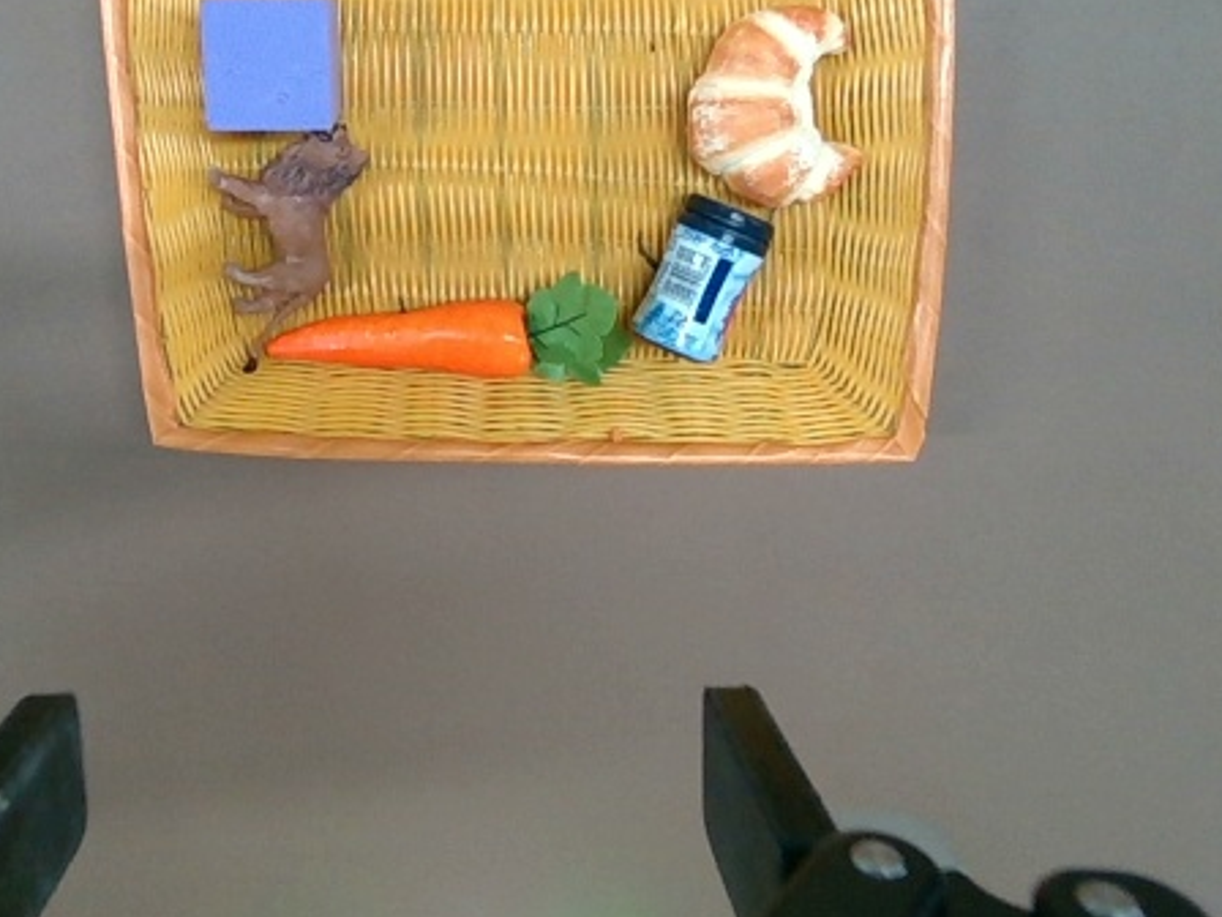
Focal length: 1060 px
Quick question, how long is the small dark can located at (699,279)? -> 3.0 inches
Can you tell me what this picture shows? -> A woven basket on a grey surface holds a toy lion, a carrot, a croissant, a small jar with a dark lid and a bluish-purple block, with gripper fingers at the bottom of the view.
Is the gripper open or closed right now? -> It is open.
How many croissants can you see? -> There is one croissant.
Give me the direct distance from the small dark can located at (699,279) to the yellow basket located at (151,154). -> 10.8 inches
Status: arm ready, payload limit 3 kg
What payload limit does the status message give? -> The payload limit is 3 kg.
